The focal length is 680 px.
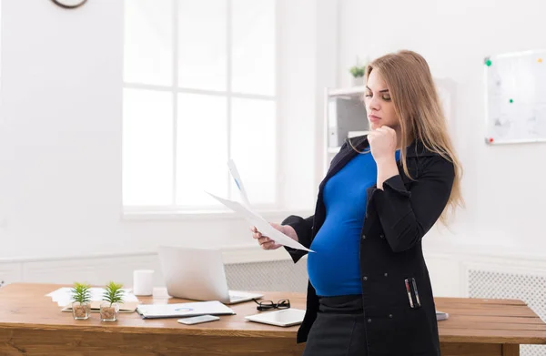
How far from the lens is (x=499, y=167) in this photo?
12.9ft

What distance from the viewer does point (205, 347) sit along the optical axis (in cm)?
229

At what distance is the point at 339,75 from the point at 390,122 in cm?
302

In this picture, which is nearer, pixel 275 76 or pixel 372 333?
pixel 372 333

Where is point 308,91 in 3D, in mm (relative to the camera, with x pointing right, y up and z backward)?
(243, 599, -4719)

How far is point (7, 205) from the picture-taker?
140 inches

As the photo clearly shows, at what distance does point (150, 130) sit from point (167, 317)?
2097 mm

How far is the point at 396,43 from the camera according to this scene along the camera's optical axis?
4.45 metres

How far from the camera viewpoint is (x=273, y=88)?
4.86 meters

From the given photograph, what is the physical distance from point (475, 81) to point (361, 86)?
0.68 meters

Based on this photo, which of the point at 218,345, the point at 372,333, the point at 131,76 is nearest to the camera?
the point at 372,333

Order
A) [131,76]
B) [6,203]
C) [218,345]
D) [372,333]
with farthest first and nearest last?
1. [131,76]
2. [6,203]
3. [218,345]
4. [372,333]

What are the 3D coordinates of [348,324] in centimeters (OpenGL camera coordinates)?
(19, -38, -176)

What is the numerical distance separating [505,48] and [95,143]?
2400 millimetres

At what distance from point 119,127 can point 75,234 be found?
2.13 ft

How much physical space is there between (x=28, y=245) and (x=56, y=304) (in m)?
1.13

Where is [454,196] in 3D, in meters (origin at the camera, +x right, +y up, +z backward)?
(0.50, -0.05, -1.87)

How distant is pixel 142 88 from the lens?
426 cm

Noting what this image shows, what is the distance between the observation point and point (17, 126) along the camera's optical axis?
3.57 metres

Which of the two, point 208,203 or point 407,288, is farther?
point 208,203

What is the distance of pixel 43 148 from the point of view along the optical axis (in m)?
3.65

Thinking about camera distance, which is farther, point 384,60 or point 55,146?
point 55,146

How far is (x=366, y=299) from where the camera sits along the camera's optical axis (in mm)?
1710
